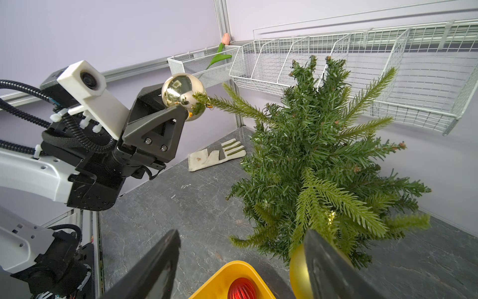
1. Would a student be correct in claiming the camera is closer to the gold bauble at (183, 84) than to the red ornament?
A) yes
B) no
A) yes
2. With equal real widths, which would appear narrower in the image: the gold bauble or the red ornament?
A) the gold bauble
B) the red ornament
B) the red ornament
